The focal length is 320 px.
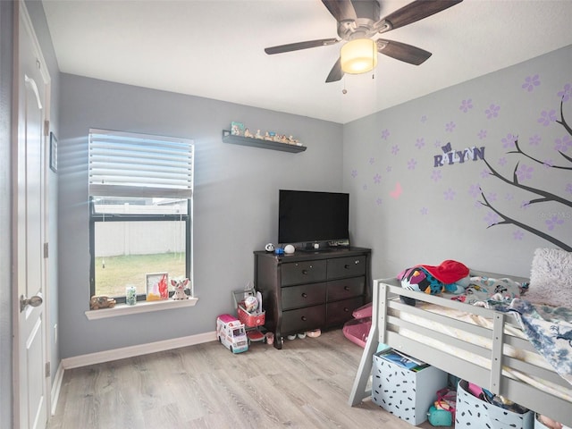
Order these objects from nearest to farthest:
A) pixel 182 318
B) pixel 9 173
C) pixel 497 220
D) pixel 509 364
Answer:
pixel 9 173 < pixel 509 364 < pixel 497 220 < pixel 182 318

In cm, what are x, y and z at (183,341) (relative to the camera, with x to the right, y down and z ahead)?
(-100, 125, 318)

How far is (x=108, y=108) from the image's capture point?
9.39ft

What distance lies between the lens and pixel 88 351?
2.80 m

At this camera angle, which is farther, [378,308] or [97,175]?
[97,175]

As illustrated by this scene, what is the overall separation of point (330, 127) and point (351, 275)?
1.86m

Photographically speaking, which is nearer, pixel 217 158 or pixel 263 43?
pixel 263 43

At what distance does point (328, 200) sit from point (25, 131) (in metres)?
2.88

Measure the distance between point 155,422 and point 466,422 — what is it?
1870 mm

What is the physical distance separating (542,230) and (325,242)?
2097mm

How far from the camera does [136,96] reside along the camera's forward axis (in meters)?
2.97

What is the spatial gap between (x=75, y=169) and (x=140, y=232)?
77 centimetres

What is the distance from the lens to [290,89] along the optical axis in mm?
3062

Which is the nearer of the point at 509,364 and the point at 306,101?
the point at 509,364

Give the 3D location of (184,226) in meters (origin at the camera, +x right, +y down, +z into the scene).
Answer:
(-1.02, 0.12, 3.27)

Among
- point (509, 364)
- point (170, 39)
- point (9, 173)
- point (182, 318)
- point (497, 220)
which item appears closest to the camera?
point (9, 173)

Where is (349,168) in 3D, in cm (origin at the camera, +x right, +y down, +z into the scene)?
(81, -58, 412)

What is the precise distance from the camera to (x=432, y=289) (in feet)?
6.79

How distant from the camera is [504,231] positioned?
2615mm

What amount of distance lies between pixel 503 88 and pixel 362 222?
6.30ft

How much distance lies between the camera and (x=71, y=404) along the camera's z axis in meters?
2.23

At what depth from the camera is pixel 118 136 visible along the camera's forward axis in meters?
2.90

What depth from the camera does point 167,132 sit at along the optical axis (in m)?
3.11
